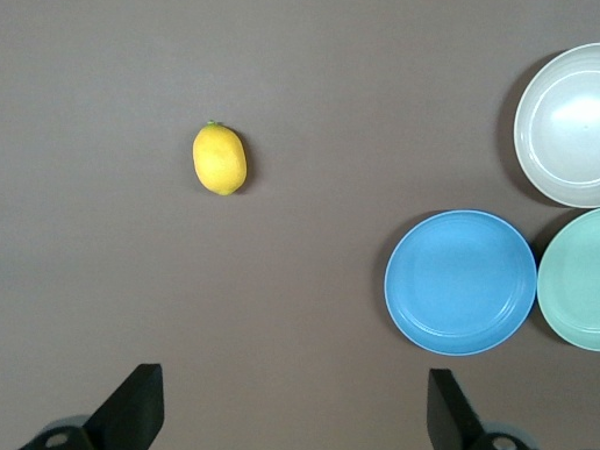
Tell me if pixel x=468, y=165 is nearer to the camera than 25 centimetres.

nope

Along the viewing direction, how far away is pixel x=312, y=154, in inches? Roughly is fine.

Around 23 inches.

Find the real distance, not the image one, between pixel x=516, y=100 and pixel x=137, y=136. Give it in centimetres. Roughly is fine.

Estimated: 49 centimetres.

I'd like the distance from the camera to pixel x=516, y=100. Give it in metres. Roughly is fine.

That's 0.55 metres.

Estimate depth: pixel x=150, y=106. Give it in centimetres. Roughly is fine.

Estimated at 59 centimetres.

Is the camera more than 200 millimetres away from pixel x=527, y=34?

yep

